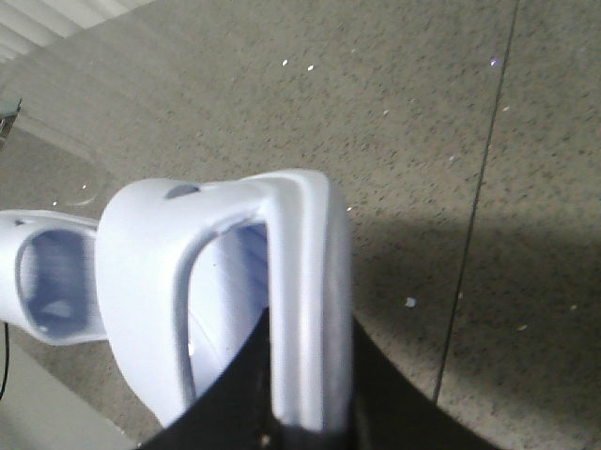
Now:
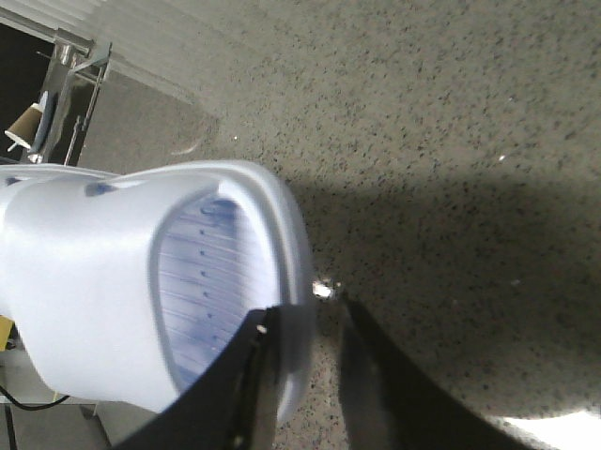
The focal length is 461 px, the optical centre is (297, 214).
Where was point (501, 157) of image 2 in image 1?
[348, 210]
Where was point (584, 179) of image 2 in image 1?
[387, 222]
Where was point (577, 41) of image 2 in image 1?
[386, 148]
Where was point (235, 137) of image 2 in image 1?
hidden
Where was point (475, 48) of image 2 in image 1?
[335, 145]
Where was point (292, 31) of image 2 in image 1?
[213, 116]
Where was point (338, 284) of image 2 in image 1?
hidden
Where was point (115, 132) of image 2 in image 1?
[27, 182]
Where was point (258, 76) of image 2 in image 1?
[184, 146]
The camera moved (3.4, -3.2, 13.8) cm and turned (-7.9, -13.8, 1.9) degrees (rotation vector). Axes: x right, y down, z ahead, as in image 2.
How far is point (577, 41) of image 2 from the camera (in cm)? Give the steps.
Match in image 1: (386, 148)
Lens distortion: small
With the camera's turn undone = (386, 148) rotated by (7.9, 13.8, -1.9) degrees = (511, 67)
Parallax in x = 511 − 577 = -66 px
Pixels from centre = 511 − 297 = 214 px
Depth = (focal length × move right − pixels from centre × move ahead) / parallax = (461 × 3.4 − 214 × 13.8) / (-66) = (1567.4 − 2953.2) / (-66) = -1385.8 / (-66) = 21.0 cm
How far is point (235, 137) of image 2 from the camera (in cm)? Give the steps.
Match in image 1: hidden, so can't triangulate
Depth by eye ≈ 47.0 cm
